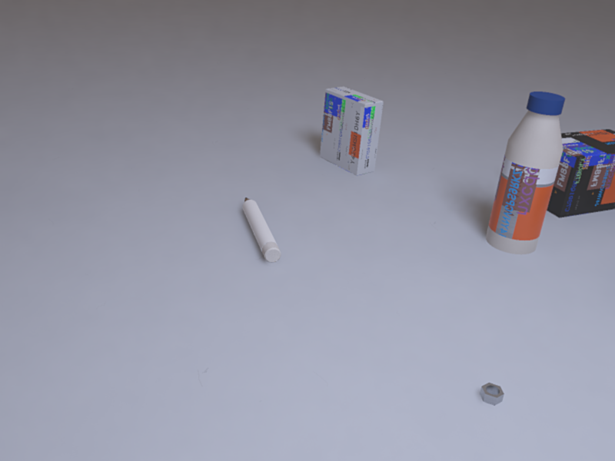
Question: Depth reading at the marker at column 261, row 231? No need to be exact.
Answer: 22 inches

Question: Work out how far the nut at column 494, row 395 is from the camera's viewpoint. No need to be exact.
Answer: 16 inches

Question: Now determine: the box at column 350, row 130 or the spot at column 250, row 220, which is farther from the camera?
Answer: The box at column 350, row 130

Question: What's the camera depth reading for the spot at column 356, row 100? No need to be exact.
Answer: 28 inches

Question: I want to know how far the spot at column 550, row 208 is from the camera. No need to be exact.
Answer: 27 inches

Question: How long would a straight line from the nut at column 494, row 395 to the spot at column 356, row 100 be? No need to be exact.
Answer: 16 inches

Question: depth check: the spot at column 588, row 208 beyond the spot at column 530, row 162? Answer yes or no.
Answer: Yes

